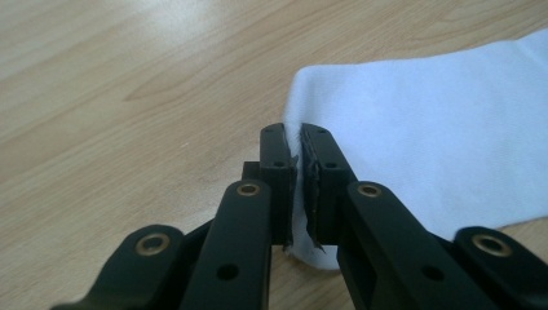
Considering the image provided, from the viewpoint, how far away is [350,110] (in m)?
0.117

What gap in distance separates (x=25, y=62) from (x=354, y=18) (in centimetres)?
16.9

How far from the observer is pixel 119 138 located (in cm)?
12.3

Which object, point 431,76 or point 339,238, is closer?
point 339,238

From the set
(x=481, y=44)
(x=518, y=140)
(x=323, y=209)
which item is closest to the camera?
(x=323, y=209)

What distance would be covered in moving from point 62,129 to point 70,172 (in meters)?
0.022

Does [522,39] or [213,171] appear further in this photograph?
[522,39]

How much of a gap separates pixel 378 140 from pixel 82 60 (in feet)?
0.480

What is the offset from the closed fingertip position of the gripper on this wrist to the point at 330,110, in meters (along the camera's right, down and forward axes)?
(0.019, -0.014, 0.010)

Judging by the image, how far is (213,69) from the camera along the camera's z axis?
0.136 meters

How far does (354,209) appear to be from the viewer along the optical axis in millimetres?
69

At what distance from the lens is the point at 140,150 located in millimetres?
121

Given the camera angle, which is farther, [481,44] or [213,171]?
[481,44]

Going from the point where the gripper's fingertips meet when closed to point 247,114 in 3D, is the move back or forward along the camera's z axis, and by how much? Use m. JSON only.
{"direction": "forward", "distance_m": 0.019}

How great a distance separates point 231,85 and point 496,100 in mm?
115

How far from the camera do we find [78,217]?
0.110m

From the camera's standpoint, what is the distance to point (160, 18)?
0.149 meters

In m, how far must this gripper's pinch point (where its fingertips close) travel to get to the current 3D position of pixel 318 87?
0.033

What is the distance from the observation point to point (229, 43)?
0.143 m

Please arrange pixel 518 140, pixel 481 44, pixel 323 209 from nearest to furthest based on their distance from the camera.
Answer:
pixel 323 209 < pixel 518 140 < pixel 481 44

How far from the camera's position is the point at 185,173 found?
0.117m

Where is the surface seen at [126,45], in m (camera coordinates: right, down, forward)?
(-0.076, -0.056, 0.143)

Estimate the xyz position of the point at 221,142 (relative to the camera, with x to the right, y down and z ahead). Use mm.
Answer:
(-23, -5, 122)

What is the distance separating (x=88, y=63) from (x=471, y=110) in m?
0.177

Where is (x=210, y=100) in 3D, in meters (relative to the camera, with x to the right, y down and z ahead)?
(-0.030, -0.026, 0.130)

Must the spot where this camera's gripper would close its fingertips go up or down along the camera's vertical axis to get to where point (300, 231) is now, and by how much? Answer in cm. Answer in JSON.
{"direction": "down", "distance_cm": 3.0}

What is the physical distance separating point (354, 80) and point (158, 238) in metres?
0.101
